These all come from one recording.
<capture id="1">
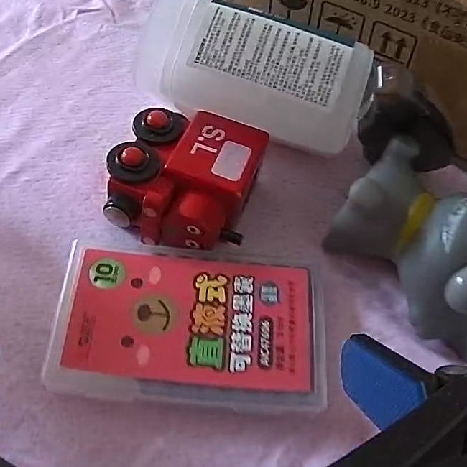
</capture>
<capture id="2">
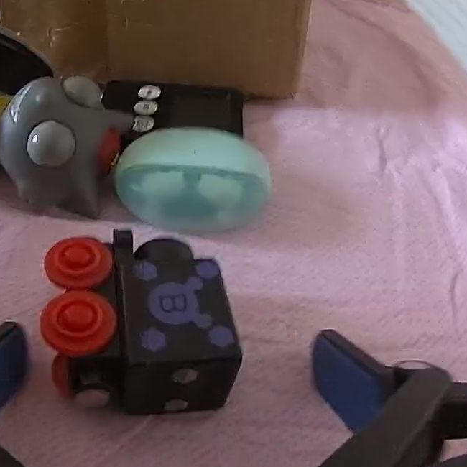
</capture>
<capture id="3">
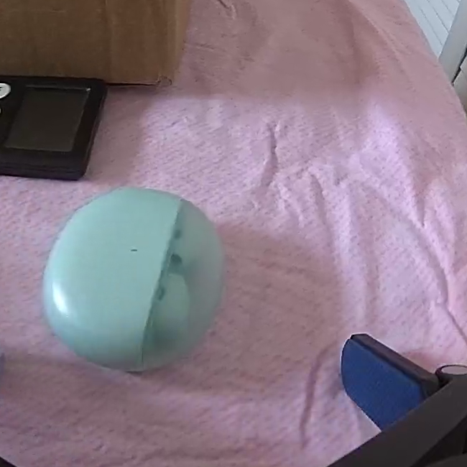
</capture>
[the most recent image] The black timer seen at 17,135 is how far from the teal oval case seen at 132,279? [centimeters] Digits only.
8.8

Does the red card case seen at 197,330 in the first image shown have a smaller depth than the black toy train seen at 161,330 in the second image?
no

